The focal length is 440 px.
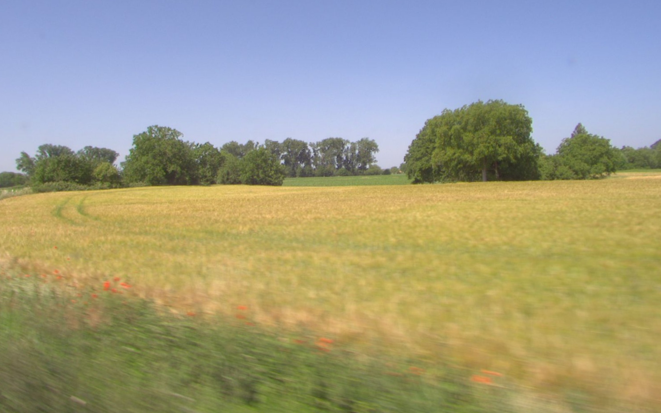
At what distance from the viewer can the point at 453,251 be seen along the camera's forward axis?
11.8m

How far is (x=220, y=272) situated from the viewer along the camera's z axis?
352 inches

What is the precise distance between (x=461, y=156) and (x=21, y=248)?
7746cm

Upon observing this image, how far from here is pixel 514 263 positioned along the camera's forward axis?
9154mm

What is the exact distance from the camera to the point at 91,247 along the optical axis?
1334 centimetres

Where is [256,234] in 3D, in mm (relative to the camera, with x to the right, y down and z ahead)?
(-2883, 1015, 16594)

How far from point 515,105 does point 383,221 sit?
73.2 m

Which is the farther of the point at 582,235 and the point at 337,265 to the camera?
the point at 582,235

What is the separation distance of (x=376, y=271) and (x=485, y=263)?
90.7 inches

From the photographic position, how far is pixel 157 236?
1411cm

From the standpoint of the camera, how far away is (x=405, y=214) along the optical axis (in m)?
21.1

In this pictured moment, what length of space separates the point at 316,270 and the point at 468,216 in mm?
11510

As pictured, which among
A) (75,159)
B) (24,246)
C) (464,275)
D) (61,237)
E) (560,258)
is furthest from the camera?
(75,159)

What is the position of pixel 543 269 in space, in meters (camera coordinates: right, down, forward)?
(3.95, 1.13, 8.58)

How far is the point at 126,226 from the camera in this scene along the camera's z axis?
744 inches

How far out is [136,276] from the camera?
26.1 ft

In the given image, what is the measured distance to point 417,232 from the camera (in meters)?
13.9

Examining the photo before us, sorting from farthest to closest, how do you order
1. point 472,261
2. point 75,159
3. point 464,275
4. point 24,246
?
point 75,159 > point 24,246 > point 472,261 > point 464,275

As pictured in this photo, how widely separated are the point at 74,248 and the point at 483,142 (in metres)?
75.3

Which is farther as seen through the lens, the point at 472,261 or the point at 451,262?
the point at 472,261

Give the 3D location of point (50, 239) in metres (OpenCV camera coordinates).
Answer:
(-10.23, 1.17, 15.18)

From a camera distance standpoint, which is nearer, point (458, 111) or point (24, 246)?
point (24, 246)

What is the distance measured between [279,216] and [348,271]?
40.2 ft
